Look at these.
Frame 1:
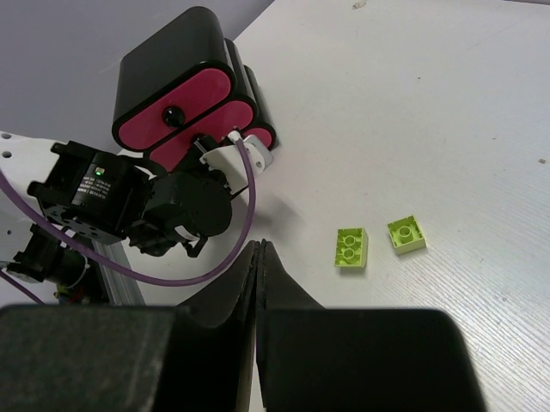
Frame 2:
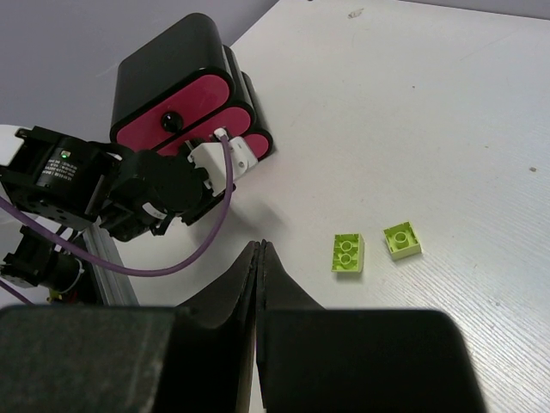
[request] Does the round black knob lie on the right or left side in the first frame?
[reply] Left
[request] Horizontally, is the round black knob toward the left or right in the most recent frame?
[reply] Left
